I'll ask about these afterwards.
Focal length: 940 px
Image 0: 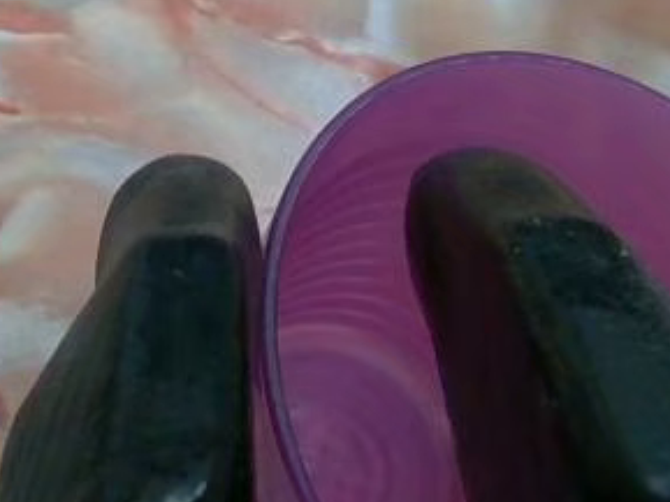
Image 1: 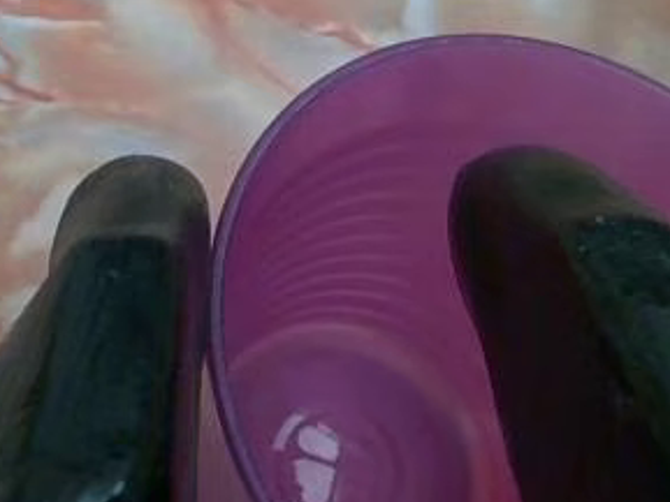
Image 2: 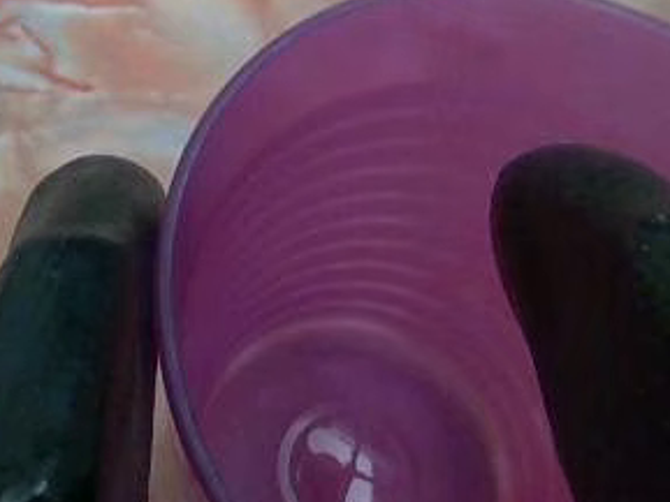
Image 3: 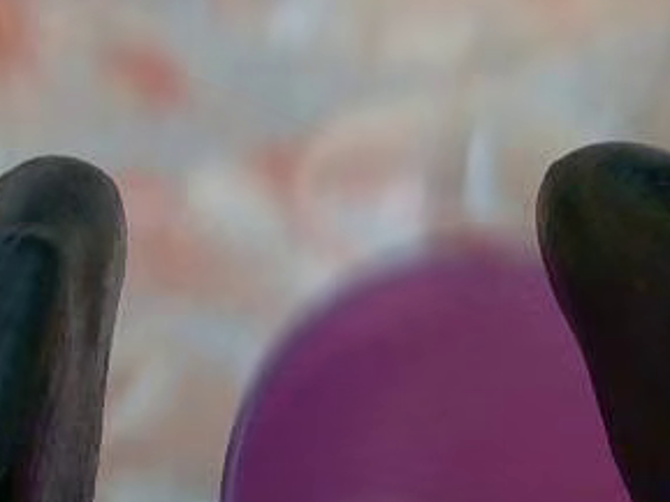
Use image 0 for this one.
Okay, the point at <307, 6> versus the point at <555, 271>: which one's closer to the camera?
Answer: point at <555, 271>
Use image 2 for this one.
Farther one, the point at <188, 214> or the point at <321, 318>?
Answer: point at <321, 318>
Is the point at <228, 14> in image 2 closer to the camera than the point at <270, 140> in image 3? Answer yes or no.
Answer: yes
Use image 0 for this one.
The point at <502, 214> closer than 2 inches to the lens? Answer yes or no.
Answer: no
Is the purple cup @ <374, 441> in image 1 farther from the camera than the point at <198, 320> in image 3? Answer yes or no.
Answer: no
